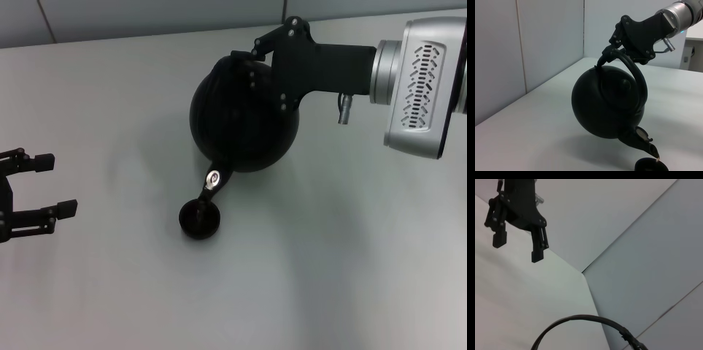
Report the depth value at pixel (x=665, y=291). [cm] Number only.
56.9
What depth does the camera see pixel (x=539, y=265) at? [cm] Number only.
64.3
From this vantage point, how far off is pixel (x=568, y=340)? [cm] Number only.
47.1
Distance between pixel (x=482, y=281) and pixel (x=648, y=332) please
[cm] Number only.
39.9
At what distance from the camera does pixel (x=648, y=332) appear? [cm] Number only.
54.7
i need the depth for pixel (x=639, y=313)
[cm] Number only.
59.4
